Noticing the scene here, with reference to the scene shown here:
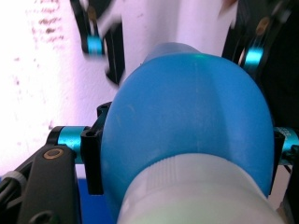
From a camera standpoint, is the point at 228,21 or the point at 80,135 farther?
the point at 228,21

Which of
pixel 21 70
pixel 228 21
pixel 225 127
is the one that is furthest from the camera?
pixel 21 70

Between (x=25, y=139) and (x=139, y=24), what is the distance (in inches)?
9.31

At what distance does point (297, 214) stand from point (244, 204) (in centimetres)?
4.0

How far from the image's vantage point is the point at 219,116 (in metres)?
0.066

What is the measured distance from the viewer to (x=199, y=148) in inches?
2.48

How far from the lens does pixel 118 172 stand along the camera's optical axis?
0.224ft

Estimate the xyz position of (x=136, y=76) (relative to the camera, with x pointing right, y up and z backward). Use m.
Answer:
(-0.005, 0.013, -0.074)

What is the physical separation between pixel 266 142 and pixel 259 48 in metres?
0.080

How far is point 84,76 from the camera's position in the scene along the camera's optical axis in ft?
0.921

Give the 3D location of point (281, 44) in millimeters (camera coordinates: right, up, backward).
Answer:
(196, 101, -293)

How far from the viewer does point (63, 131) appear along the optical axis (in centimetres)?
8.8

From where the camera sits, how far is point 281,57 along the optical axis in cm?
29.7

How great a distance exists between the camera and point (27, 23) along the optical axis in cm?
26.2

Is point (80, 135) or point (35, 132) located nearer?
point (80, 135)

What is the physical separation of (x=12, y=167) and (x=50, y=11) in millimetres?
241

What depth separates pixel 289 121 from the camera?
307 millimetres
